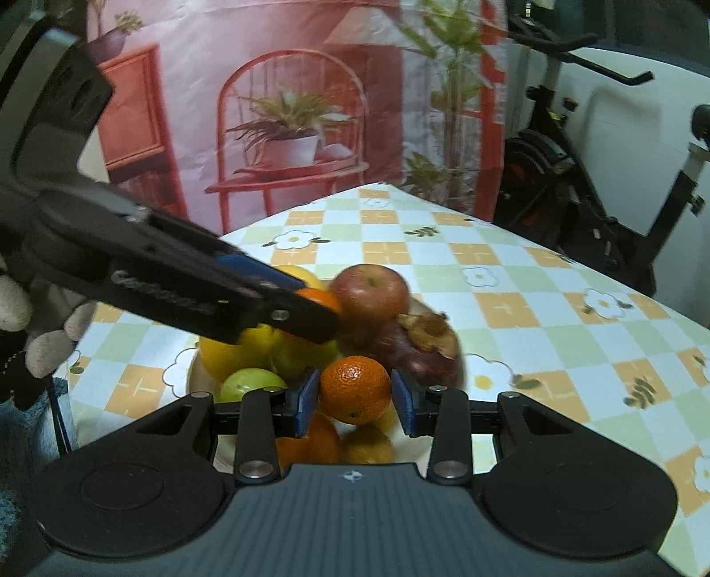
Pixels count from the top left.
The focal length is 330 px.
- The surface at 211,150 nearer to the lens than the surface at 123,279?
= No.
- Work out how far the surface at 366,113 is from the camera's viewpoint. (Unit: cm)
= 82.0
- Hey, which is nearer the camera, the surface at 433,191 or the surface at 585,369?
= surface at 585,369
- Tell me if the surface at 346,128 is beyond 40 cm from the camera.
= Yes.
- Say the depth of the surface at 337,122. (Unit: cm)
= 81.2
- I'd like to know the distance between the surface at 585,369 and the surface at 346,128. (Unit: cm)
= 82.3
- What is the Euclidean distance between the surface at 123,279 and the surface at 337,122? (Unit: cm)
= 86.3
